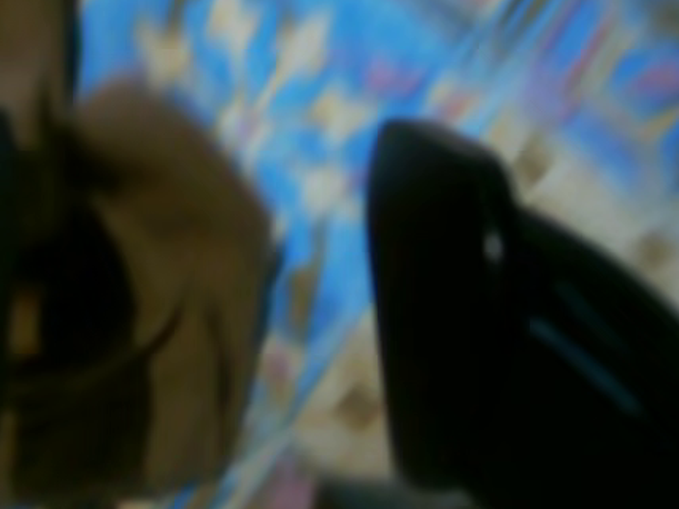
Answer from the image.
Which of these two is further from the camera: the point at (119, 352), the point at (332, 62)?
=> The point at (332, 62)
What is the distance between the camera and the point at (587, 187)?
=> Approximately 21.5 cm
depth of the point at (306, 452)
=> Approximately 18.8 cm
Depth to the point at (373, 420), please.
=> Approximately 19.3 cm
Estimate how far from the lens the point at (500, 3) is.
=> Approximately 21.6 cm
